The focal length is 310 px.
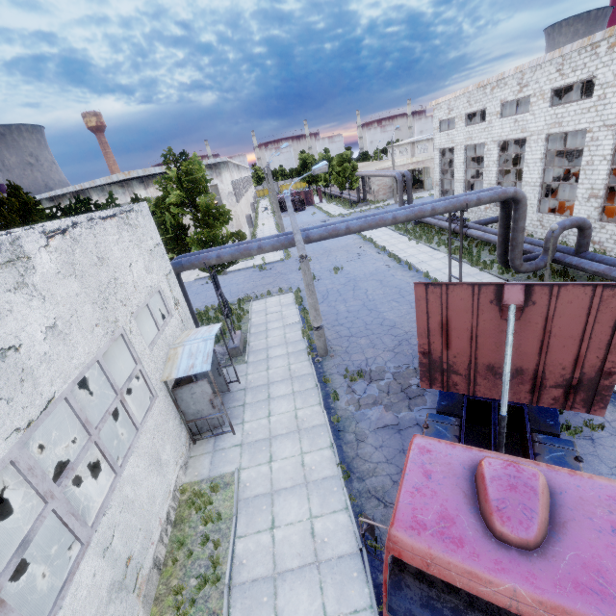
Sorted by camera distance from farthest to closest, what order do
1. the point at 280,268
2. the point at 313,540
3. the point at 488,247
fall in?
the point at 280,268 > the point at 488,247 > the point at 313,540

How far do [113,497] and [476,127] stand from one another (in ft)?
110

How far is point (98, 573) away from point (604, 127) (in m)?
27.4

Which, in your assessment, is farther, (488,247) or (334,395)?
(488,247)

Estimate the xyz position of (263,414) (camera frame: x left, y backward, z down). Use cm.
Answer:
(170, -1169, 404)

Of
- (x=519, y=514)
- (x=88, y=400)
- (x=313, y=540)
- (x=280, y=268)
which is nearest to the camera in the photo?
(x=519, y=514)

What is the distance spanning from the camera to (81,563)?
5.36 meters

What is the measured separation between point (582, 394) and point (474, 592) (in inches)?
153

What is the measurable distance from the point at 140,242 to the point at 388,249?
68.2 ft

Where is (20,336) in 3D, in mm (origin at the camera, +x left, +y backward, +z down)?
(4843, -5191, 479)

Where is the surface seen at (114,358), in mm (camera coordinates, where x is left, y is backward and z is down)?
(8850, -14055, 2306)

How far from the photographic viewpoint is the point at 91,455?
37.0 ft

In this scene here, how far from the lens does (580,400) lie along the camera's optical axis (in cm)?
548

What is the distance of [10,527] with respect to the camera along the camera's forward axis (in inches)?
363

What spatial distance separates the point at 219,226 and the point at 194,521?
13.5m

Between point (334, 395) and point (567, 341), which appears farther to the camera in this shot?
point (334, 395)

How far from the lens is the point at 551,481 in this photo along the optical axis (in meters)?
4.12

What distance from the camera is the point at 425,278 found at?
20141mm

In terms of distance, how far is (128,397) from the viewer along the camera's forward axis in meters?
14.2

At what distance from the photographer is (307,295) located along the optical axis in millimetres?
13414

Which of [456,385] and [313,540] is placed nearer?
[456,385]

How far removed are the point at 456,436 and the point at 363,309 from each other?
35.3 ft

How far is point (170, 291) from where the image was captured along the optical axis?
12.2 m
